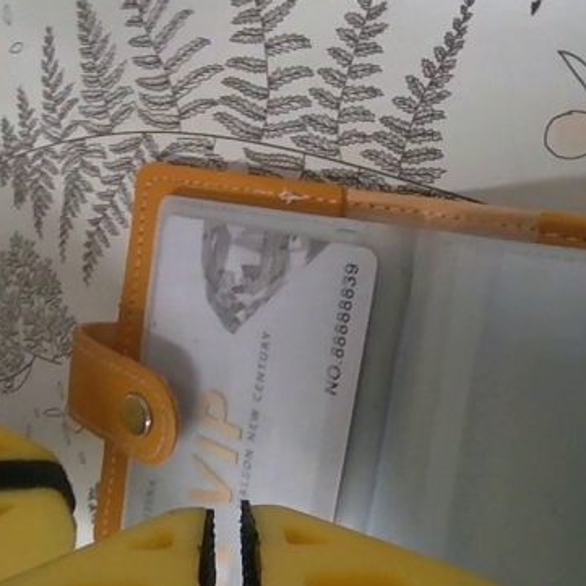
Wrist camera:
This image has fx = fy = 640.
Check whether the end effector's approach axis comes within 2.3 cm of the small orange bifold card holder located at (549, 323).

No

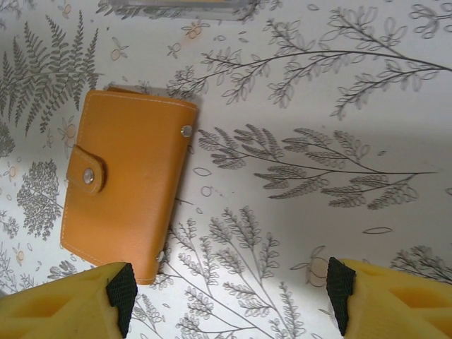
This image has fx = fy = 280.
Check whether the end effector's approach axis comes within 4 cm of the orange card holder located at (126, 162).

No

